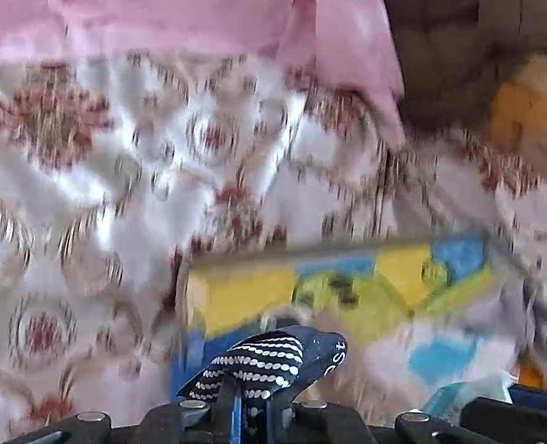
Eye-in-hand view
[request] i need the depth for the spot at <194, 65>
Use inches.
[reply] 24
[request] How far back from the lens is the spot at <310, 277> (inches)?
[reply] 19
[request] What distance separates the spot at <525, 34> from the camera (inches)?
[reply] 22
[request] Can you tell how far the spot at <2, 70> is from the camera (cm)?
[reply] 53
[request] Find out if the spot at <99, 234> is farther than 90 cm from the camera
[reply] No
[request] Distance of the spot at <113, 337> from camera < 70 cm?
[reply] Yes
